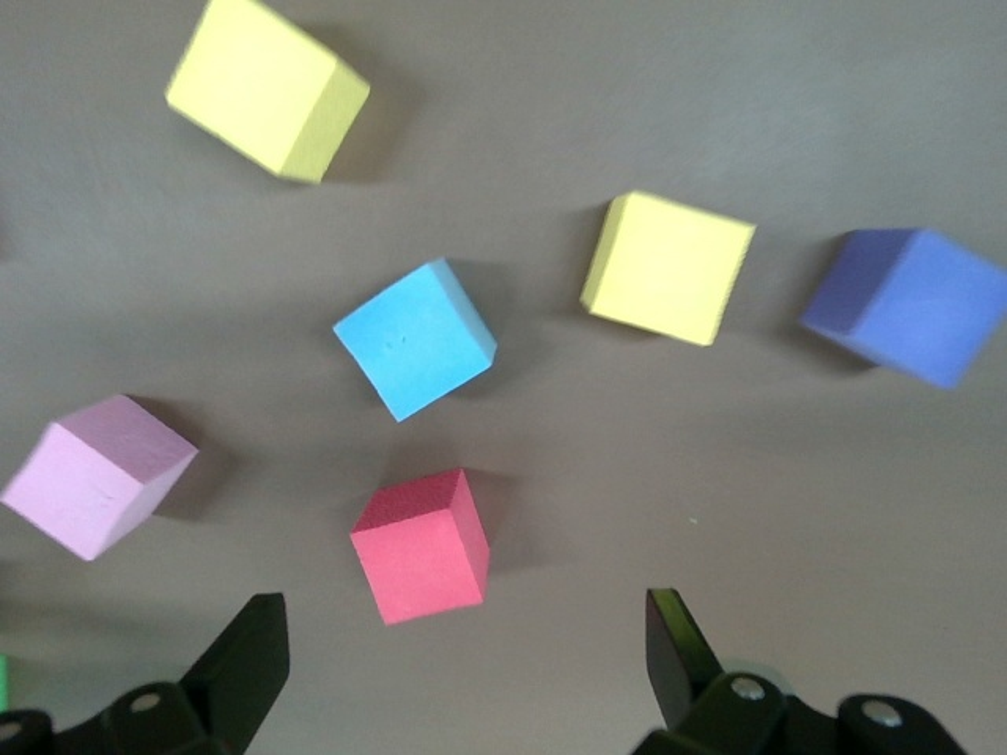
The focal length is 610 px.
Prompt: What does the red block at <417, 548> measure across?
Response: 7.7 centimeters, roughly.

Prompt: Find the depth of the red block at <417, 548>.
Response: The depth is 33.6 centimeters.

